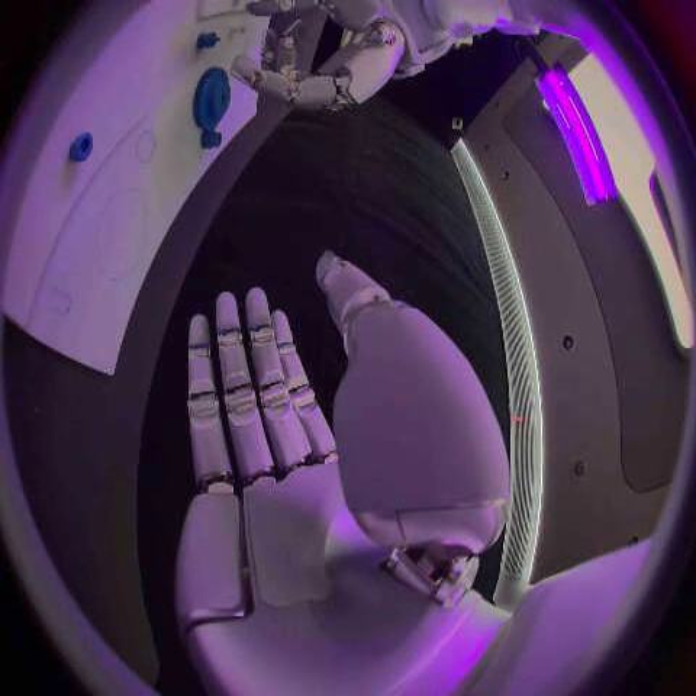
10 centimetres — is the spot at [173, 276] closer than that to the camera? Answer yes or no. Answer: No
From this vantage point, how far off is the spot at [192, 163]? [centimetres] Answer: Roughly 15 centimetres from the viewpoint.
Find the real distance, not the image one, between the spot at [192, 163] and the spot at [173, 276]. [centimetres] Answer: Roughly 13 centimetres.
